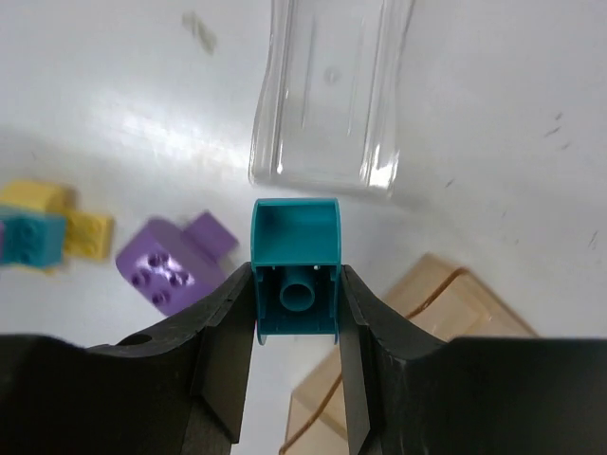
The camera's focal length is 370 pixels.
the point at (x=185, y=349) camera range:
6.8cm
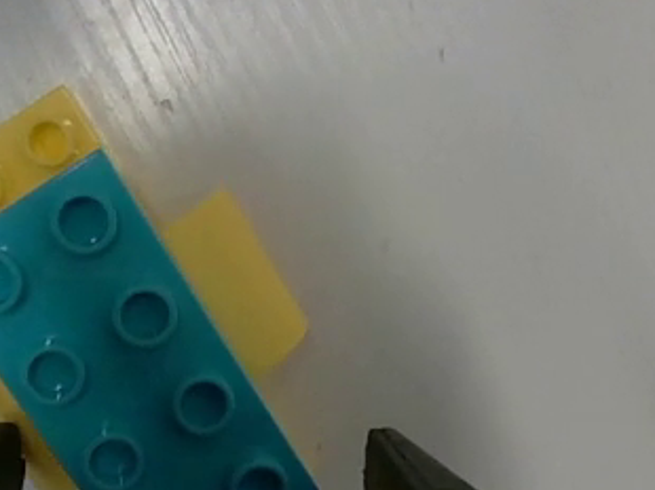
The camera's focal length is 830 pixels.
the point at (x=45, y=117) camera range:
15.4cm
